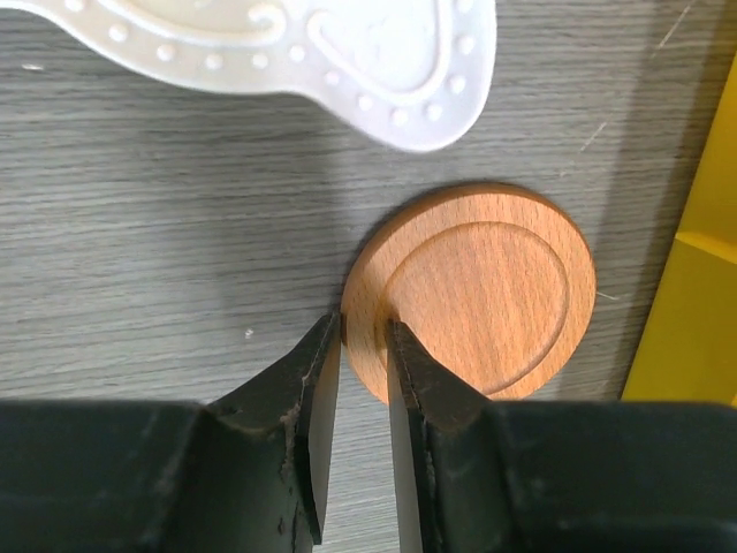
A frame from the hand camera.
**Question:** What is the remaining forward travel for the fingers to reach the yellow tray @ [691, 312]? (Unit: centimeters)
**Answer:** 0.5

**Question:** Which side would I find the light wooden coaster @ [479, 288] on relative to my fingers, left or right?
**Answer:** right

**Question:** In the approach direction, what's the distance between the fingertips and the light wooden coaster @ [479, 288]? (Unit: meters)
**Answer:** 0.011

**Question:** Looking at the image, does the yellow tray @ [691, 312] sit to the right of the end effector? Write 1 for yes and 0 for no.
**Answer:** 1

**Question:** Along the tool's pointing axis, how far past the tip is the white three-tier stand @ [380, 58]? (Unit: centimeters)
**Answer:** 3.9

